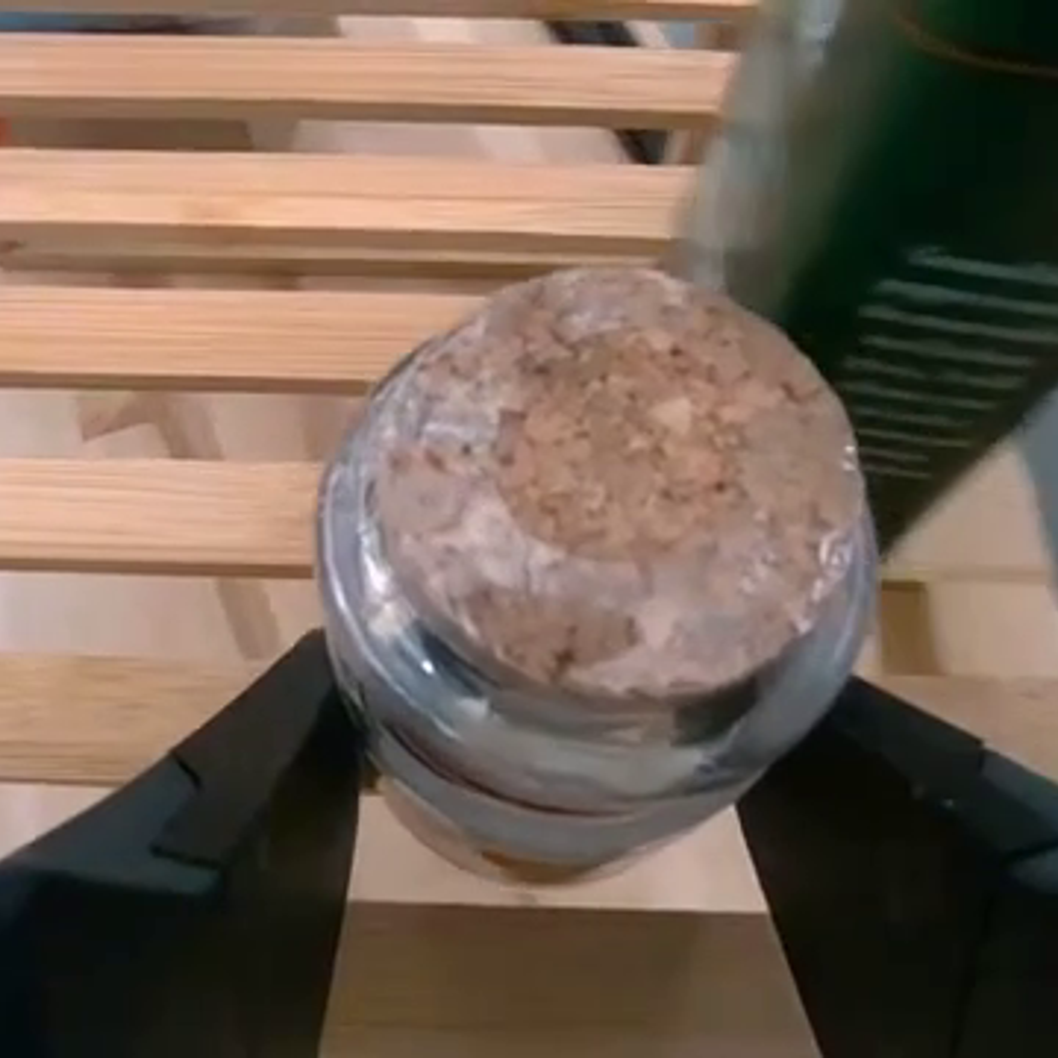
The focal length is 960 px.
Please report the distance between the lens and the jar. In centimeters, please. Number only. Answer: 7
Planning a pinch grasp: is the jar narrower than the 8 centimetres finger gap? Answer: Yes.
